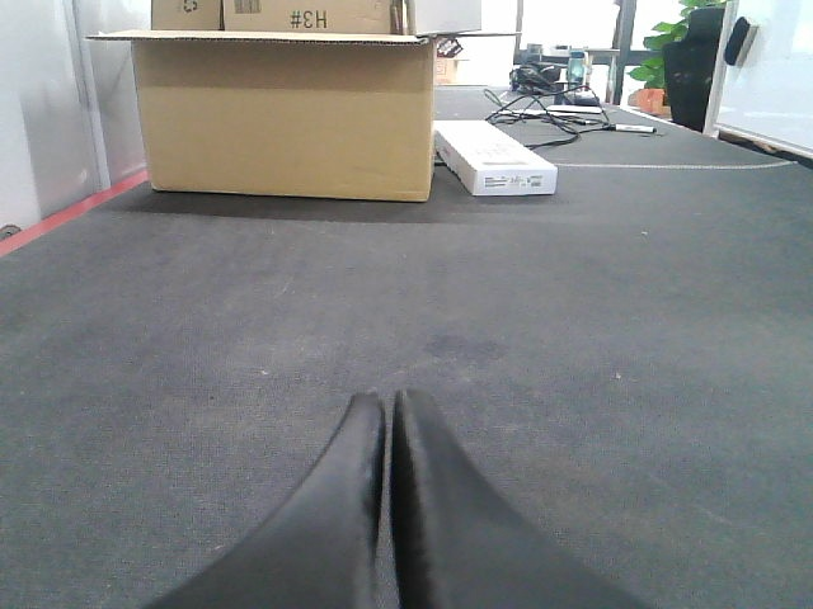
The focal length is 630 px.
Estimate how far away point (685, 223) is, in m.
0.897
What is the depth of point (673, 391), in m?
0.473
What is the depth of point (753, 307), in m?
0.622
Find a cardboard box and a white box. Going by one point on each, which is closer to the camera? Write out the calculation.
Cardboard box: at (252, 113), depth ≈ 96.3 cm
White box: at (489, 161), depth ≈ 107.3 cm
Compare the depths: 96.3 < 107.3
Closer: cardboard box
